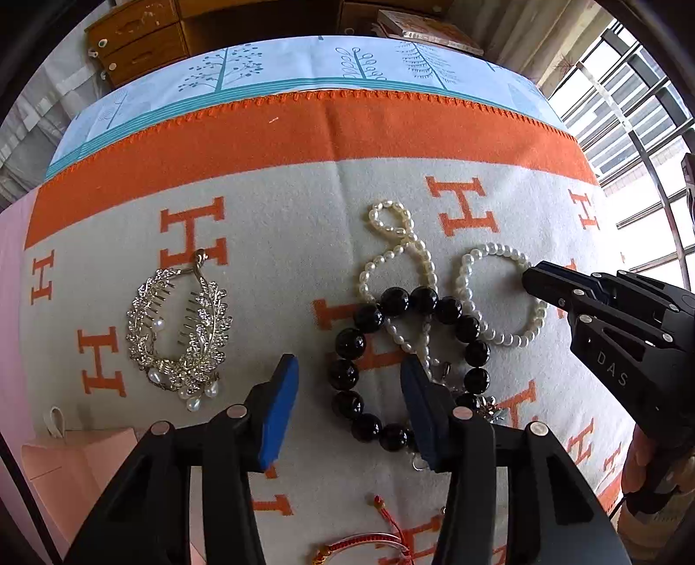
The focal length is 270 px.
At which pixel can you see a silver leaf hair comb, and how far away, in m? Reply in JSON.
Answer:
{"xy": [178, 330], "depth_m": 0.125}

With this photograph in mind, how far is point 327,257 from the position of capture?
0.463 feet

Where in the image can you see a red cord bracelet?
(368, 539)

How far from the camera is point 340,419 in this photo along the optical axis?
12.7cm

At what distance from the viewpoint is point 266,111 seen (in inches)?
6.13

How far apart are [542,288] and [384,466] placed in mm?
143

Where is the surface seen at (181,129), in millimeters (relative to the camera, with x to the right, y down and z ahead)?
(-125, -126, 146)

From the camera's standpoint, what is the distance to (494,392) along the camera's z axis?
139 mm

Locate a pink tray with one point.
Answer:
(65, 460)

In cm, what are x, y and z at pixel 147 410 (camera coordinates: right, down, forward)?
(-11.5, 6.8, 11.3)

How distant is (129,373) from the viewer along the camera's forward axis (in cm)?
11.5

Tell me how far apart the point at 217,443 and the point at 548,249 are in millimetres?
233

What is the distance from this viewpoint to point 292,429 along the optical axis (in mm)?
123

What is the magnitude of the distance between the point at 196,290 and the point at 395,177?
13.6 centimetres

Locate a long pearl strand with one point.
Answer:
(391, 226)

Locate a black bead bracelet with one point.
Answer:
[347,370]

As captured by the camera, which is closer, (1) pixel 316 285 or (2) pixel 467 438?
(2) pixel 467 438

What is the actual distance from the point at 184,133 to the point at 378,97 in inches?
5.98

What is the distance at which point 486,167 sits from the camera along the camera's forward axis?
0.169 metres

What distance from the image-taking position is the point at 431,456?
2.52 inches

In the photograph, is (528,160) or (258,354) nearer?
(258,354)
